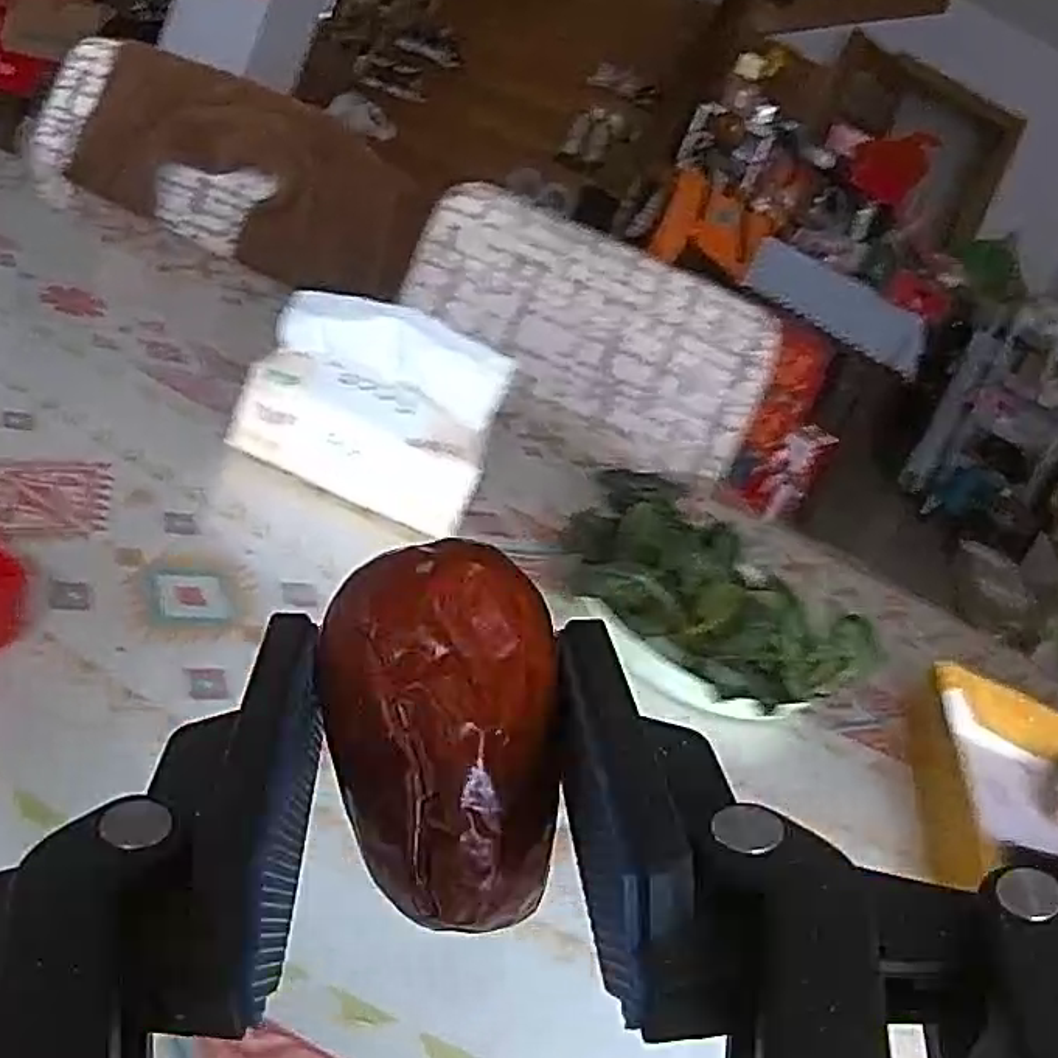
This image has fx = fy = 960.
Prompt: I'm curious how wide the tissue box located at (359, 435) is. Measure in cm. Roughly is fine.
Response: Around 7 centimeters, I'd say.

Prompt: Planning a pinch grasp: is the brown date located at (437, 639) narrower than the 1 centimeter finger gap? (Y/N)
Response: N

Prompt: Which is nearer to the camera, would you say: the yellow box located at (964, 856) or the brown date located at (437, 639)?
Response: The brown date, I think.

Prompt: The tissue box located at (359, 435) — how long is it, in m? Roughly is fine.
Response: Approximately 0.14 meters.

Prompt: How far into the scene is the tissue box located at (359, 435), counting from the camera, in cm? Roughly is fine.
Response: I'd estimate 53 centimeters.

